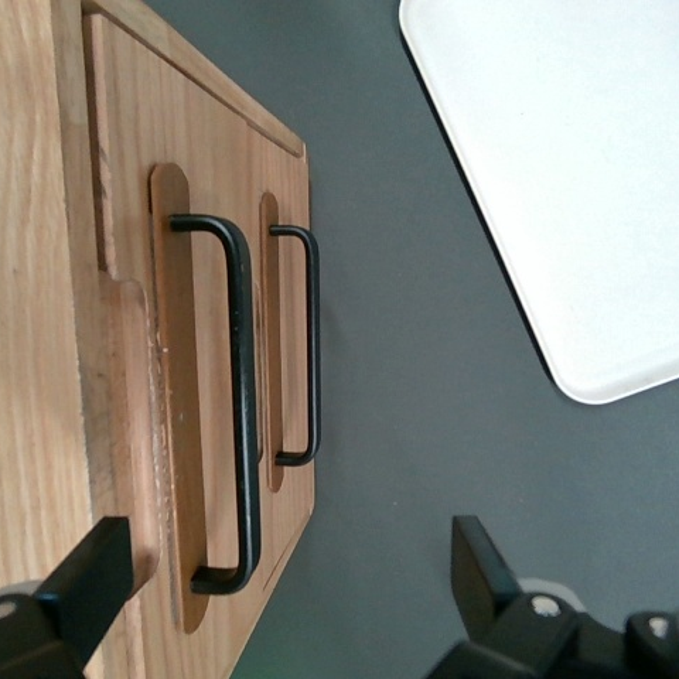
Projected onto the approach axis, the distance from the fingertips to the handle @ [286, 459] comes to 22.9 cm.
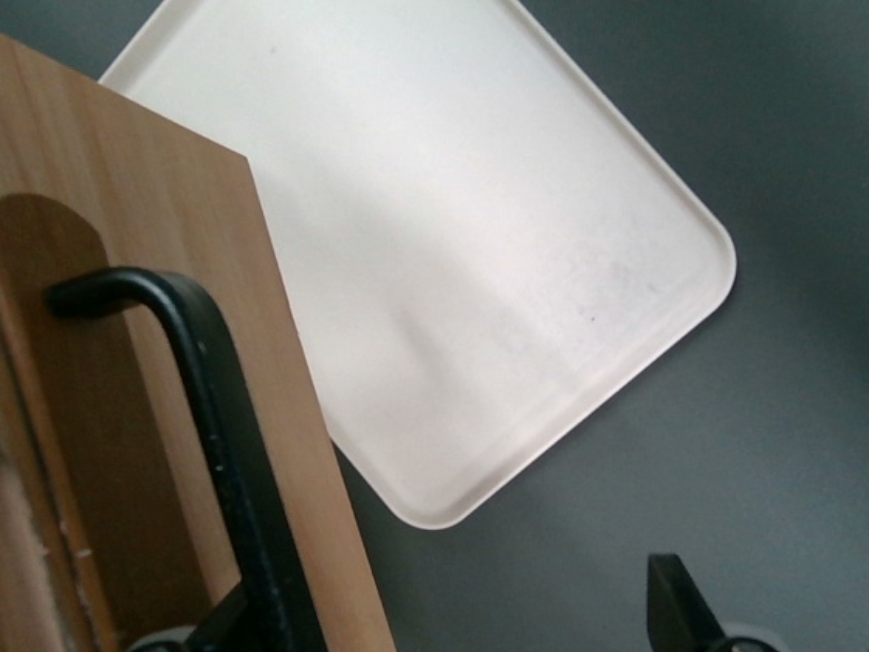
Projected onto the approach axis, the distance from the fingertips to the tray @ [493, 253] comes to 23.3 cm.
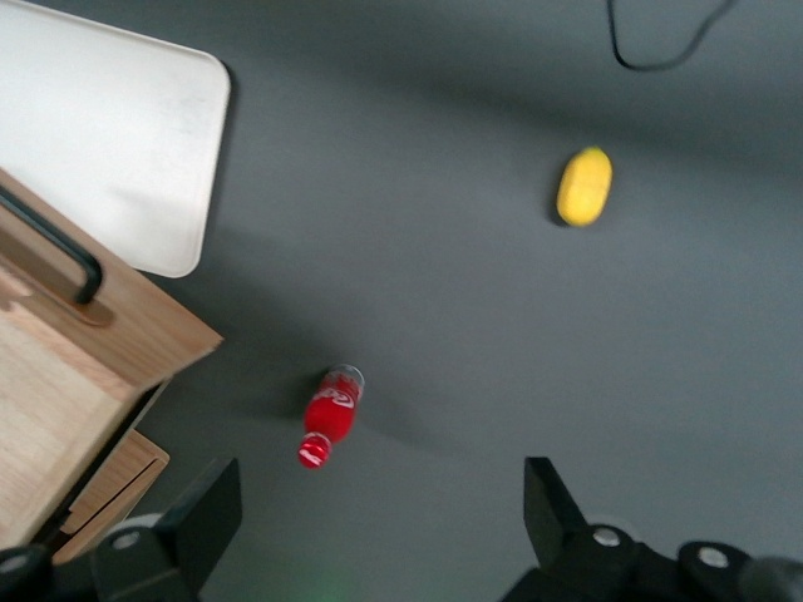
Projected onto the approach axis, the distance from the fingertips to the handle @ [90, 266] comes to 19.1 cm.
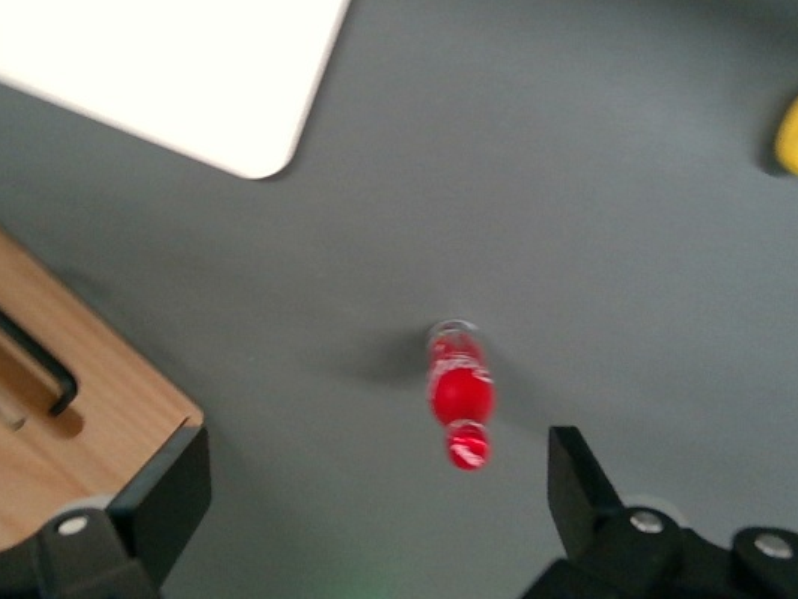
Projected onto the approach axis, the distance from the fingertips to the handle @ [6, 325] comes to 28.1 cm.
